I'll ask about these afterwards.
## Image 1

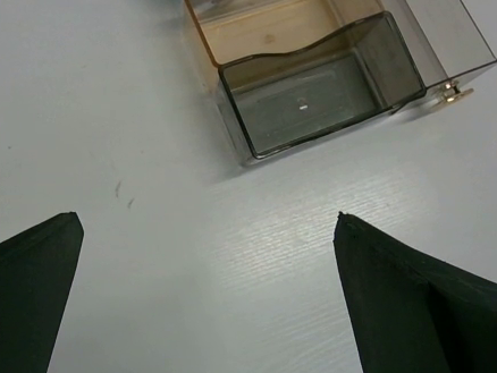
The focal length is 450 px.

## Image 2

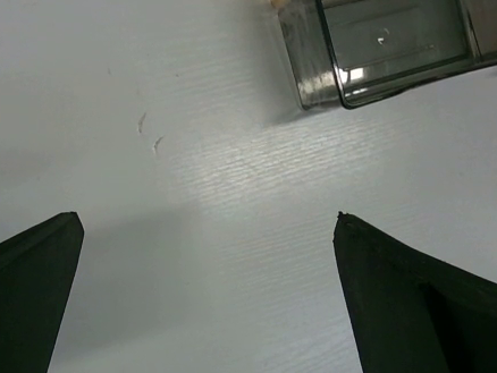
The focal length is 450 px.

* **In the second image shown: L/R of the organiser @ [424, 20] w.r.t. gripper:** Right.
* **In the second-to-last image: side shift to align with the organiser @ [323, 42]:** 9.6 cm right.
